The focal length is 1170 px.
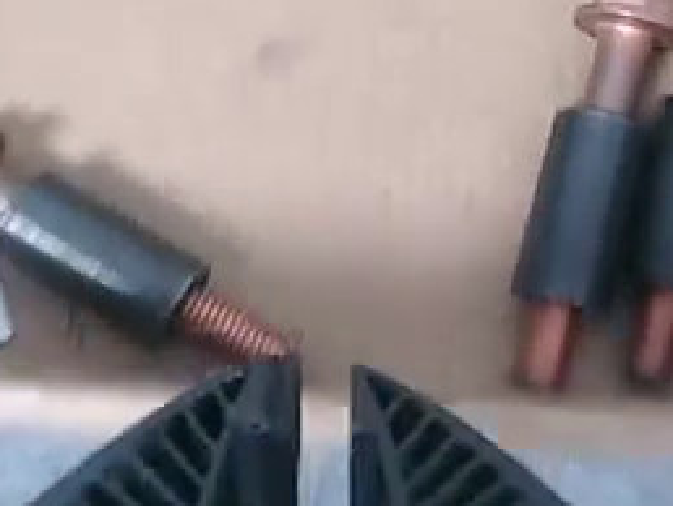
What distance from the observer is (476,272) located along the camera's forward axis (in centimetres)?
21.8

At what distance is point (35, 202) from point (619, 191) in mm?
103

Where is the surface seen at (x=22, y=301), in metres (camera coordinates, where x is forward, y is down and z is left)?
(0.221, 0.009, 0.058)

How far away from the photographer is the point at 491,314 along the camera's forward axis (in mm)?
217

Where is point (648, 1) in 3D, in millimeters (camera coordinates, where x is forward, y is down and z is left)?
(205, -45, -56)

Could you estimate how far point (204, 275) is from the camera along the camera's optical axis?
210mm

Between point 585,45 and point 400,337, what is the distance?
6.6 centimetres

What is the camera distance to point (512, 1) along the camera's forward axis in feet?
0.732

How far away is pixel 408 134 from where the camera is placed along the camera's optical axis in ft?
0.726

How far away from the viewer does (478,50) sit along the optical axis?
0.222m

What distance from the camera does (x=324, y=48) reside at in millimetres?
224

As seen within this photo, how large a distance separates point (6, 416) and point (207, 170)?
0.079 meters

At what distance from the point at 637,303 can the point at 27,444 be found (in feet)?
0.374

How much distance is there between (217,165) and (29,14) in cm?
4.7

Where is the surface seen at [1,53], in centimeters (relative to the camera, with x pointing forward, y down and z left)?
(22.6, -3.8, 6.4)

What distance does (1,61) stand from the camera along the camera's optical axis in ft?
0.741

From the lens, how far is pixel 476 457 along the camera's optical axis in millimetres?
113
